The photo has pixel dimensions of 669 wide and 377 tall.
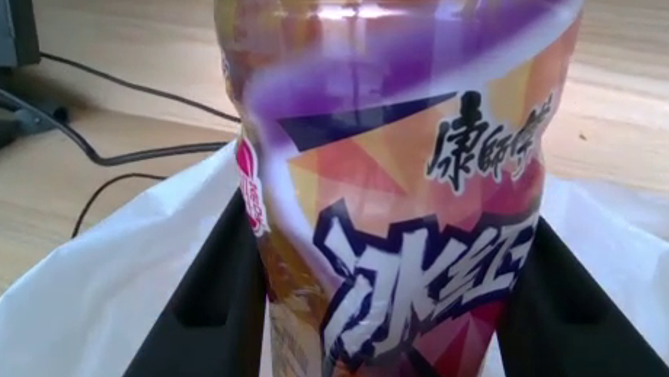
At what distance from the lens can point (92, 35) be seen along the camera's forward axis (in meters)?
0.440

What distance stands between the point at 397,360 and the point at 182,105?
0.396 metres

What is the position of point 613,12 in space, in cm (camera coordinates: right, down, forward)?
(16.5, -10.4, 28.3)

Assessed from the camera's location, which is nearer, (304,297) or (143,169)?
(304,297)

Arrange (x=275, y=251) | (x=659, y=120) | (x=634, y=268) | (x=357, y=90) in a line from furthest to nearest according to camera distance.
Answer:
(x=659, y=120), (x=634, y=268), (x=275, y=251), (x=357, y=90)

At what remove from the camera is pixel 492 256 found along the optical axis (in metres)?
0.079

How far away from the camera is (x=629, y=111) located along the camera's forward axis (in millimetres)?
306

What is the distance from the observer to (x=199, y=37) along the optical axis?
39.9cm

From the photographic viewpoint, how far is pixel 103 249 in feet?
0.385

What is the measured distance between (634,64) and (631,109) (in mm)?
29

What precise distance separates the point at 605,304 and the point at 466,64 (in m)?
0.051

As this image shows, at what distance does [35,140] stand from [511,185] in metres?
0.460

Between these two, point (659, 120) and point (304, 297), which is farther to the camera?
point (659, 120)

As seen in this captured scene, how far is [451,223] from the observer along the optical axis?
72 millimetres

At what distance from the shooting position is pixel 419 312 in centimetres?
7.9

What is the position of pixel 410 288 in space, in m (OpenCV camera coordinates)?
(0.012, 0.016, 0.076)

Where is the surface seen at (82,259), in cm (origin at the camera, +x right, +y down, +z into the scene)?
(-6.1, 1.7, 11.3)

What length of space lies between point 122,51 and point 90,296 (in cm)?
38.0

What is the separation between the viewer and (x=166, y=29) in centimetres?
40.7

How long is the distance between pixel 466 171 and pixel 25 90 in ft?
1.799

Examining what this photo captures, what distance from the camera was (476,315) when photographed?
8.5 centimetres

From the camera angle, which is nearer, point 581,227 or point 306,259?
point 306,259

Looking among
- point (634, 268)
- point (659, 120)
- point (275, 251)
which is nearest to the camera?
point (275, 251)
